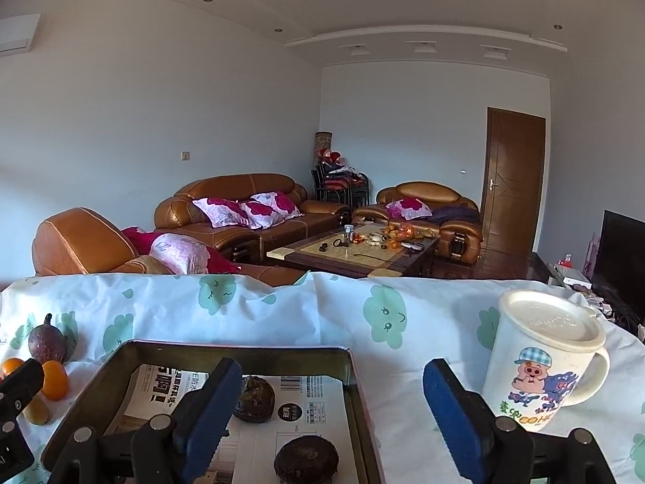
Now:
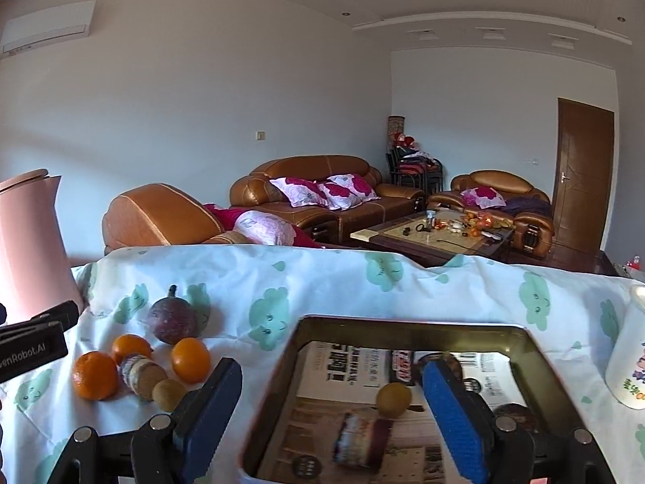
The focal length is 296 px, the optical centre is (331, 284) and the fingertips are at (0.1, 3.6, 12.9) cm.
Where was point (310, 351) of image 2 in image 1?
[141, 374]
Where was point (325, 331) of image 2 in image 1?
[149, 355]
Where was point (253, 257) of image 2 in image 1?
[110, 286]
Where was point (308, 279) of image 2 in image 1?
[147, 305]
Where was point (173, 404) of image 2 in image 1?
[35, 417]
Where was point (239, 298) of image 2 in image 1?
[97, 324]
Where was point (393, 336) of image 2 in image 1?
[206, 360]
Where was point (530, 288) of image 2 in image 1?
[379, 303]
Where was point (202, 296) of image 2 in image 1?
[72, 323]
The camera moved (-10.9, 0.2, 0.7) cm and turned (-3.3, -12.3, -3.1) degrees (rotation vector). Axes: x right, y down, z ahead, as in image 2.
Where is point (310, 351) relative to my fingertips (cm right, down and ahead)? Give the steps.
In image 1: (141, 374)
Lens distortion: too large to triangulate
Depth ≈ 25.0 cm
Right of the camera ≈ -1.7 cm
Down from the camera ≈ 5.8 cm
Offset = (right, down, depth) - fingertips = (-1.7, 5.8, 25.0) - (0.1, 3.6, 12.9) = (-1.8, 2.2, 12.1) cm
Is that point where the fingertips would close? no
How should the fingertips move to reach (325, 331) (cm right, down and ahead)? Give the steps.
In image 1: (149, 355)
Lens distortion: too large to triangulate
Depth ≈ 24.6 cm
Right of the camera = (x - centre x) * depth / focal length = (325 - 331) * 24.6 / 296 = -0.5 cm
Down from the camera = (y - centre y) * depth / focal length = (331 - 284) * 24.6 / 296 = 3.9 cm
Offset = (right, down, depth) - fingertips = (-0.5, 3.9, 24.6) - (0.1, 3.6, 12.9) = (-0.6, 0.3, 11.7) cm
Is that point where the fingertips would close? no
